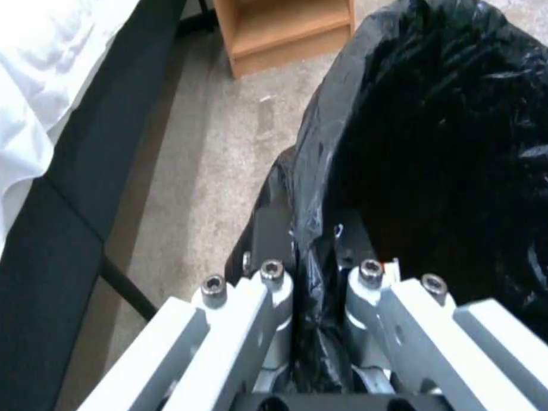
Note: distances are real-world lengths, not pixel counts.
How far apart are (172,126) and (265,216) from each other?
86.3 cm

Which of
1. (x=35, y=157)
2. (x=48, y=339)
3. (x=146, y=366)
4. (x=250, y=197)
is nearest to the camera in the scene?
(x=146, y=366)

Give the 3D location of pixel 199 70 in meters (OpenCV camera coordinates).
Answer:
(-0.268, -0.362, 1.034)

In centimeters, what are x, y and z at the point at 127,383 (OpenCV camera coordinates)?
(-3.3, 3.0, 6.5)

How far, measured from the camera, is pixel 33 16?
0.298 metres

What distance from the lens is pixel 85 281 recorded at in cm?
39.8

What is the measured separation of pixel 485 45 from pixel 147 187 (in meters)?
0.782

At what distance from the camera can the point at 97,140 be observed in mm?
446

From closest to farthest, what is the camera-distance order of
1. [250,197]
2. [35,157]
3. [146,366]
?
1. [146,366]
2. [35,157]
3. [250,197]

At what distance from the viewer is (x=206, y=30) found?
1183 mm

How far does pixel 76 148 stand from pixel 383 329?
45.3 cm

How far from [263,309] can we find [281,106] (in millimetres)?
775

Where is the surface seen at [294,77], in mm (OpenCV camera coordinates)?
(60, -290, 875)

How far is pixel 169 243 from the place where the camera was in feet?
2.203

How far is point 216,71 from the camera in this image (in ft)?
3.288

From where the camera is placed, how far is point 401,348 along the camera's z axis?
7.9 cm

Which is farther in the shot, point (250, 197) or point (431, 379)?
point (250, 197)

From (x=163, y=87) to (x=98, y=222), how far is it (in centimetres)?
70.6

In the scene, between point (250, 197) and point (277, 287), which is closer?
point (277, 287)

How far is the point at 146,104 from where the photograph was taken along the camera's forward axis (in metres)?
0.596

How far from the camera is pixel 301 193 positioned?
10.9cm

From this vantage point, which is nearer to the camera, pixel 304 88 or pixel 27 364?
pixel 27 364

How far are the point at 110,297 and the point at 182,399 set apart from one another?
0.677 metres
